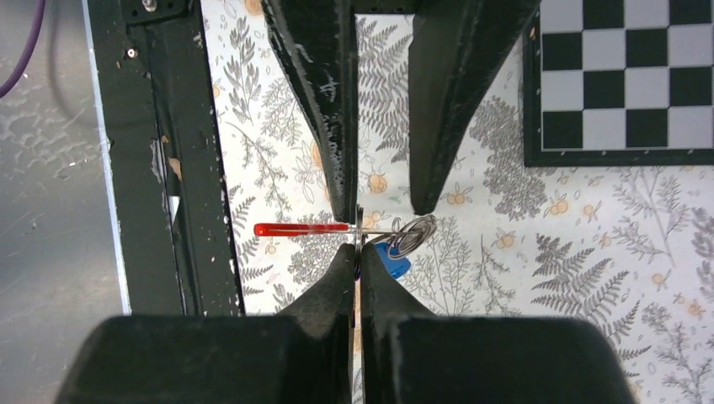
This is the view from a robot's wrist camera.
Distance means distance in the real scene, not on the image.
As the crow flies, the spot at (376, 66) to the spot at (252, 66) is 5 inches.
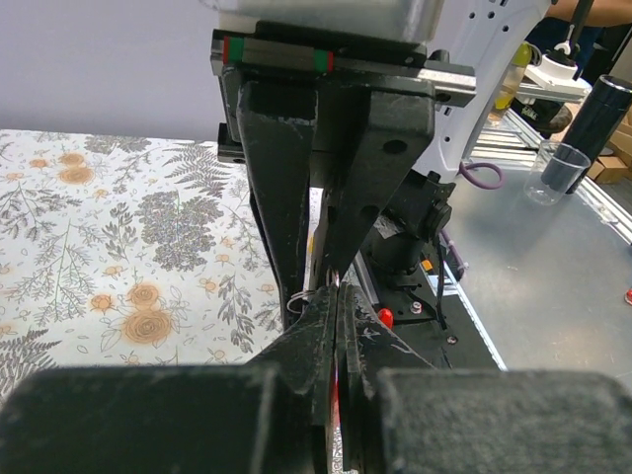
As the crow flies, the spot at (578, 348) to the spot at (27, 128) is 33 inches.
